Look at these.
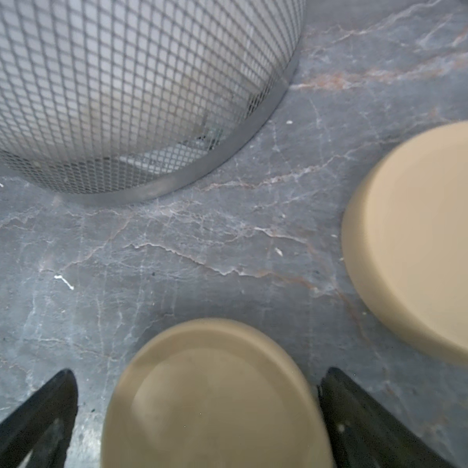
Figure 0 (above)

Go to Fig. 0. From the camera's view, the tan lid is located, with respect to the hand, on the right.
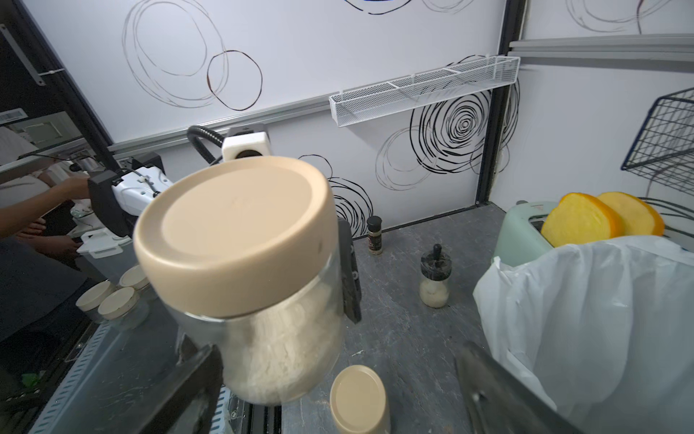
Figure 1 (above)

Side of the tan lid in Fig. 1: left.
